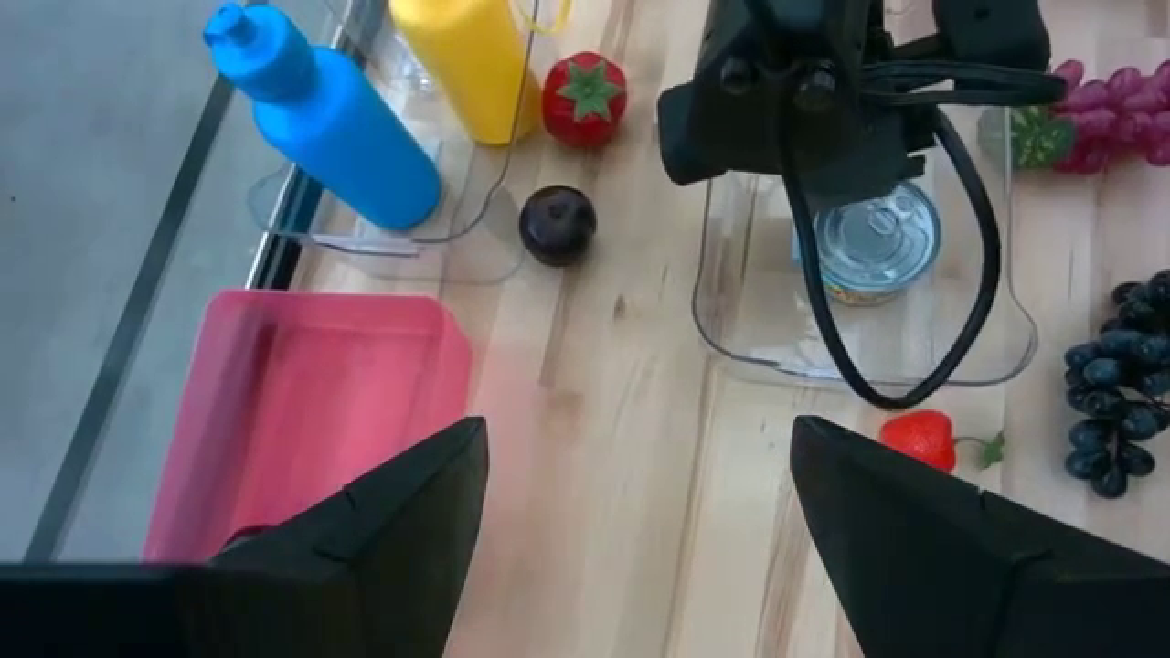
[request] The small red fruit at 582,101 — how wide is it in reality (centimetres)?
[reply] around 6.0 cm
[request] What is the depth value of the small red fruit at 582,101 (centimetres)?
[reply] around 42.4 cm
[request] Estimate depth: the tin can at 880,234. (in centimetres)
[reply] around 38.4 cm
